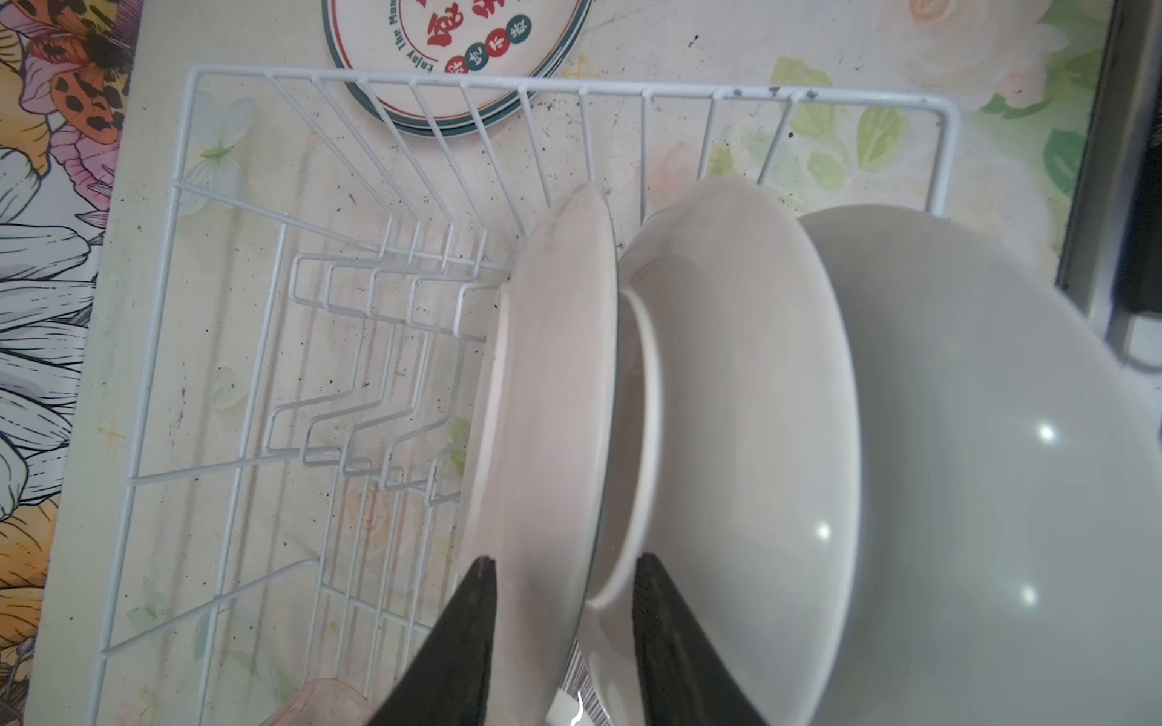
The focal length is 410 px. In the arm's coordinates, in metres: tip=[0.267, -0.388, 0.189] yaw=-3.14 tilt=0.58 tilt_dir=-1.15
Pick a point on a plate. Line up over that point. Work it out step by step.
Plate: pixel (430, 36)
Going straight down, the gripper lands at: (563, 585)
Gap right in the image ≈ -0.136 m
Gap up in the image ≈ 0.268 m
Image right, in the arm's axes = (cos(yaw), sin(yaw)) = (cos(-3.14), sin(-3.14)) = (-1.000, -0.002)
Image up, in the arm's axes = (-sin(yaw), cos(yaw)) = (0.002, -1.000)
Move = gap right * image right + gap up * image up = -0.136 * (-1.000, -0.002) + 0.268 * (0.002, -1.000) = (0.137, -0.268) m
Target = tip + move = (0.267, -0.388) + (0.137, -0.268) = (0.404, -0.656) m
Distance to move = sqrt(0.137^2 + (-0.268)^2) = 0.301 m
Lined up before moving (within 0.02 m)? 0.301 >= 0.02, so no
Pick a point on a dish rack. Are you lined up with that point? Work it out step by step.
Dish rack: pixel (345, 298)
Going straight down, the gripper lands at: (563, 585)
Gap right in the image ≈ -0.216 m
Gap up in the image ≈ 0.100 m
Image right, in the arm's axes = (cos(yaw), sin(yaw)) = (cos(-3.14), sin(-3.14)) = (-1.000, -0.002)
Image up, in the arm's axes = (-sin(yaw), cos(yaw)) = (0.002, -1.000)
Move = gap right * image right + gap up * image up = -0.216 * (-1.000, -0.002) + 0.100 * (0.002, -1.000) = (0.216, -0.100) m
Target = tip + move = (0.267, -0.388) + (0.216, -0.100) = (0.483, -0.488) m
Distance to move = sqrt(0.216^2 + (-0.100)^2) = 0.238 m
Lined up (within 0.02 m)? 0.238 >= 0.02, so no
